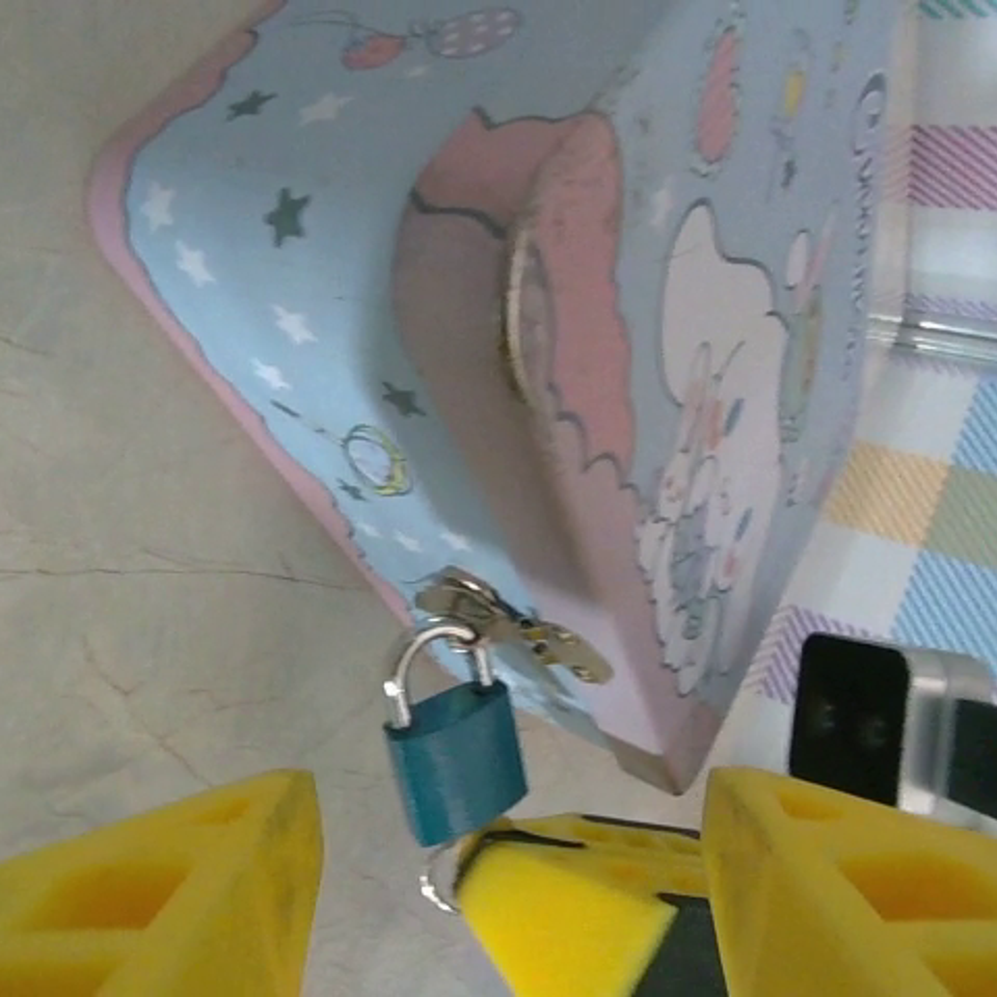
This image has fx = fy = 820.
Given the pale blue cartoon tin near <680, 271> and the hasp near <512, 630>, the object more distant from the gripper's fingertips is the pale blue cartoon tin.
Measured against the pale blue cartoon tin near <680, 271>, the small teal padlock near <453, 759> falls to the left in the image.
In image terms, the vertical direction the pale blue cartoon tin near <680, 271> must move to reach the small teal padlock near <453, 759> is down.
